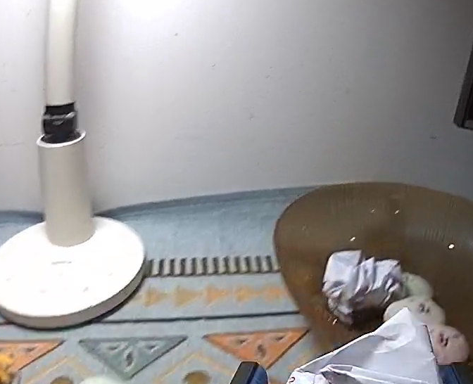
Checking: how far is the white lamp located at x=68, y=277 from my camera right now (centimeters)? 35.4 cm
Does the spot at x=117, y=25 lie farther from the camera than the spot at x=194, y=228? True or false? False
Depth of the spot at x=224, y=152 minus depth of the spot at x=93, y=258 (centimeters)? 8.4 cm
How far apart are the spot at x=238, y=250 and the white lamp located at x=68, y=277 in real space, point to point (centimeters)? 17.2 cm
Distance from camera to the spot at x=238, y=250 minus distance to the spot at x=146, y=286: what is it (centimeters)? 5.8 cm
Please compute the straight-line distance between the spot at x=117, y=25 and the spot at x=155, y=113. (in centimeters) 10.2 cm
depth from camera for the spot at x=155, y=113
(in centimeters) 43.9 cm
